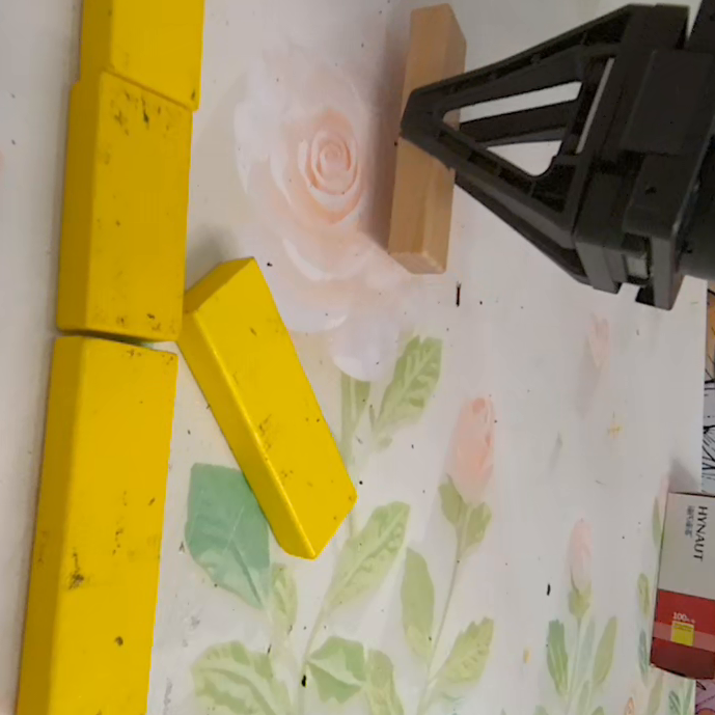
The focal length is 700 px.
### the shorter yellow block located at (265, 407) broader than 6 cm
No

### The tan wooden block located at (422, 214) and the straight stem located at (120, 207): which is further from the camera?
tan wooden block

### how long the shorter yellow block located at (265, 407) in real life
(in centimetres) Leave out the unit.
9.0

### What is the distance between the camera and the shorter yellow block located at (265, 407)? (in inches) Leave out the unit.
8.1

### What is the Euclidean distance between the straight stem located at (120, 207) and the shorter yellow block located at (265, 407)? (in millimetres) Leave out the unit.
68

